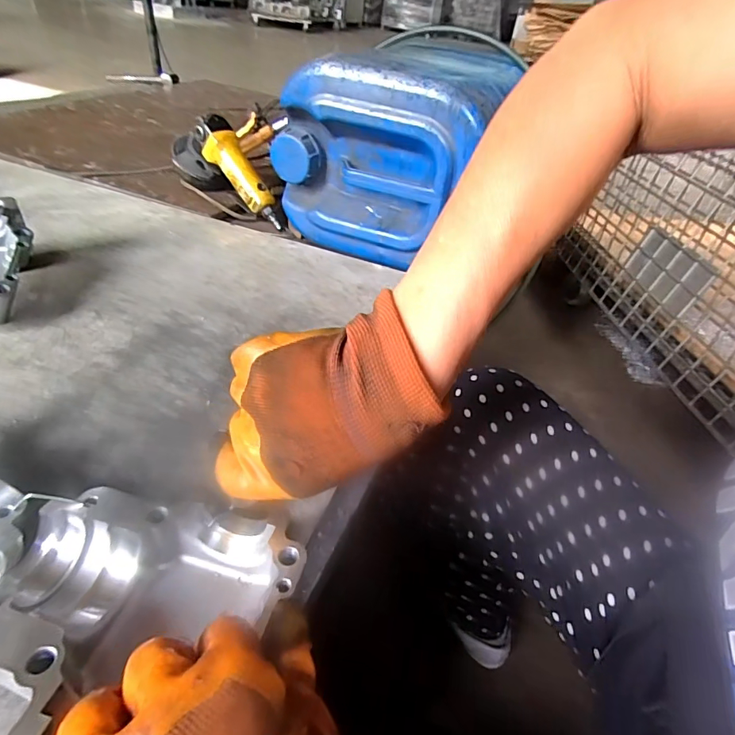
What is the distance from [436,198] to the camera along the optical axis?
55.1 centimetres

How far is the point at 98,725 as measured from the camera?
0.528 feet

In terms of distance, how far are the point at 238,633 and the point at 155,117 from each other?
1.195 metres

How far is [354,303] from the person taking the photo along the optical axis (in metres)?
0.539

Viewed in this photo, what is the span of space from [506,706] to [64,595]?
0.625 m

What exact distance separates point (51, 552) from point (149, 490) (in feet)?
0.242

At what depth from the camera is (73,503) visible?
26.0cm

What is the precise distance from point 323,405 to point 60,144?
35.61 inches

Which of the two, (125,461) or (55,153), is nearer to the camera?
(125,461)

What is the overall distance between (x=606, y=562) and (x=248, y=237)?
0.572 meters

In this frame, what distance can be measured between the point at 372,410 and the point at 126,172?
75.6cm

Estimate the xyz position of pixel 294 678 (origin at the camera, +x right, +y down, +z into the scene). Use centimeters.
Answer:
(-3.2, 13.7, 20.0)

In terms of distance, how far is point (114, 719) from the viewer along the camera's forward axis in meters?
0.165

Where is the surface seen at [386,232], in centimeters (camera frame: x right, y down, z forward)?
(2.5, -18.1, 60.9)

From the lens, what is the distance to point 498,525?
46.2cm

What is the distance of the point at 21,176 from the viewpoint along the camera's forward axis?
72.5 centimetres

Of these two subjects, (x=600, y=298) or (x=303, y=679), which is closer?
(x=303, y=679)

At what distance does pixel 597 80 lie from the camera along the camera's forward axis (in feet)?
0.713

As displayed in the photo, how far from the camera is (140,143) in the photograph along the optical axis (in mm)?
910

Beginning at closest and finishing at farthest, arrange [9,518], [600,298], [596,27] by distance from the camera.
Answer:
[596,27], [9,518], [600,298]

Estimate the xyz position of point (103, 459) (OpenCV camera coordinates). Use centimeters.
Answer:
(-19.5, 6.8, 33.6)

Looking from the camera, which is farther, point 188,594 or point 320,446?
point 188,594

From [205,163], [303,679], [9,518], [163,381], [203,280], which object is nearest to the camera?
[303,679]
